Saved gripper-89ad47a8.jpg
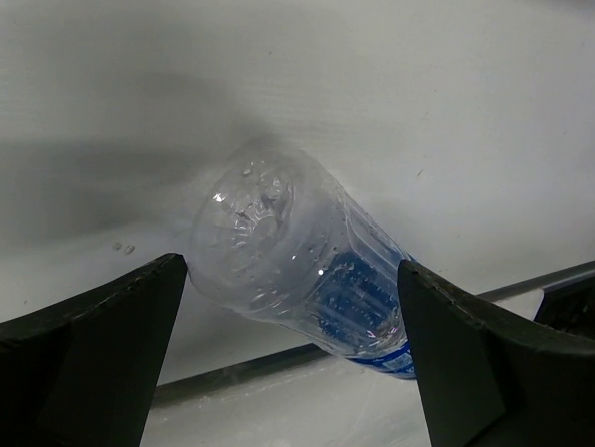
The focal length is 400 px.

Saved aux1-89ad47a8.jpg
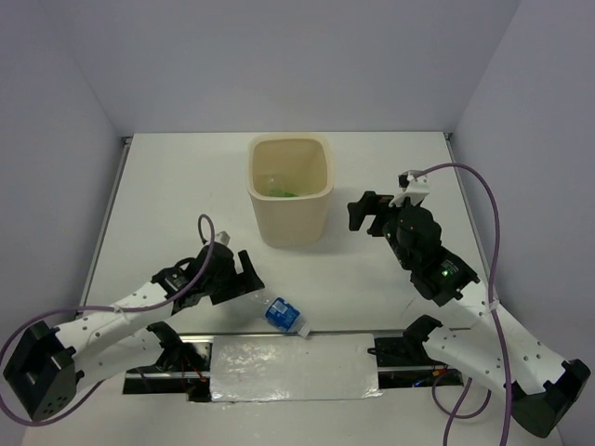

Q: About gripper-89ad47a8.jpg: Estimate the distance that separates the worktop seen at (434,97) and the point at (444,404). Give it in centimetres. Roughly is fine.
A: 17 centimetres
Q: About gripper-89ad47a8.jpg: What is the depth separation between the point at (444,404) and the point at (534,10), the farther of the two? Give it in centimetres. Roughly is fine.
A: 13 centimetres
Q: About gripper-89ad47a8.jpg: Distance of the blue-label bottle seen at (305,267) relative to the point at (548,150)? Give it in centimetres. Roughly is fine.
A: 22 centimetres
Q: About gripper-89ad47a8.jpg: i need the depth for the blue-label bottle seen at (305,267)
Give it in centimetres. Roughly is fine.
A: 20 centimetres
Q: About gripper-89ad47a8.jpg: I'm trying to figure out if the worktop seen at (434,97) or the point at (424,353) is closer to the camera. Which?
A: the point at (424,353)
